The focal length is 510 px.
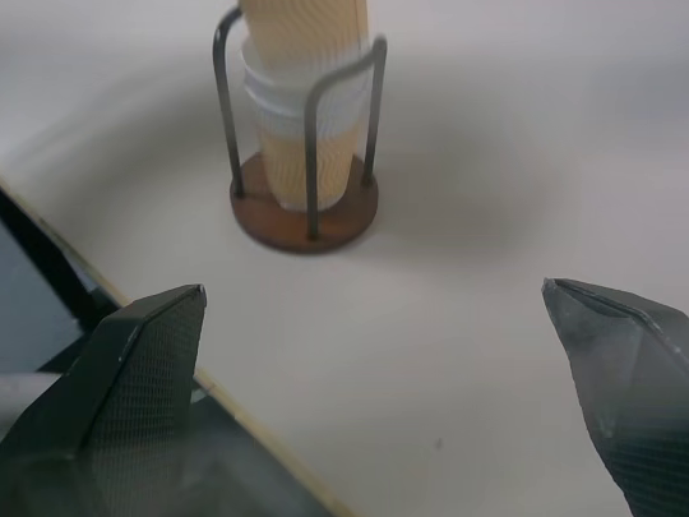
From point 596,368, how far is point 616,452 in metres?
0.013

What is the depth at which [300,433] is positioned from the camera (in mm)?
262

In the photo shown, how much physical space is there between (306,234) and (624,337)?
26.0cm

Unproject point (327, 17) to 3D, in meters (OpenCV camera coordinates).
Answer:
(-0.008, -0.111, 0.229)

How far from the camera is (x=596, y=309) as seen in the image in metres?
0.085

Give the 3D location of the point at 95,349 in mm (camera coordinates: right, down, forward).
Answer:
(-35, 13, 69)

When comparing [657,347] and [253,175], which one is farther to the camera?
[253,175]

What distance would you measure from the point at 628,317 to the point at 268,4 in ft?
0.670

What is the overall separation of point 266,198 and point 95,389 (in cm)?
28.6

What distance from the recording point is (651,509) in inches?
2.85

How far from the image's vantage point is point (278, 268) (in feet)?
1.047

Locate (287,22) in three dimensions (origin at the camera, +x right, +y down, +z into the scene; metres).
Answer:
(-0.026, -0.108, 0.227)

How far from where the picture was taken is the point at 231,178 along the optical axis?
0.364 metres

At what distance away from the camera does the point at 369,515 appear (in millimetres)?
241

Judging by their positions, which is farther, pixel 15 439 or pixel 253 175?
pixel 253 175

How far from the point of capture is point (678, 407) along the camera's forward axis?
0.067 m

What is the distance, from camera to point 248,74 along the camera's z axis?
26.0cm

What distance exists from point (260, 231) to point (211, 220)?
4.0 cm

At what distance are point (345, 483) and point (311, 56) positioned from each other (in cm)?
21.0

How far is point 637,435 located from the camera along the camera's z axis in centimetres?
7.5

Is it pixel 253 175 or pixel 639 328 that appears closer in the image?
pixel 639 328
